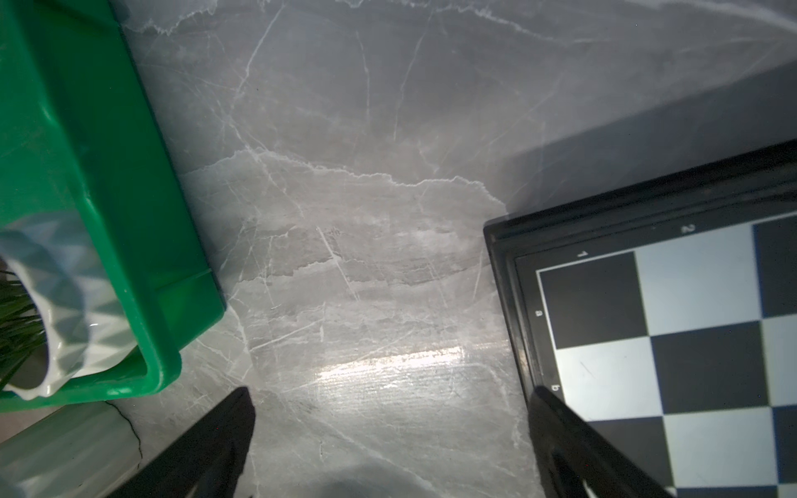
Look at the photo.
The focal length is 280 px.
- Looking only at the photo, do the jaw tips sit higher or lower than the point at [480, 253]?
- The jaw tips are lower in the photo.
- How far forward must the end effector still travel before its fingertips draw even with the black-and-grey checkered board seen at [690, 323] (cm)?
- 2.4 centimeters ahead.
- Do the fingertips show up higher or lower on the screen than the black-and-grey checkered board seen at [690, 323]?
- The fingertips are lower in the image.
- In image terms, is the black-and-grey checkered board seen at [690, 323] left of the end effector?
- no
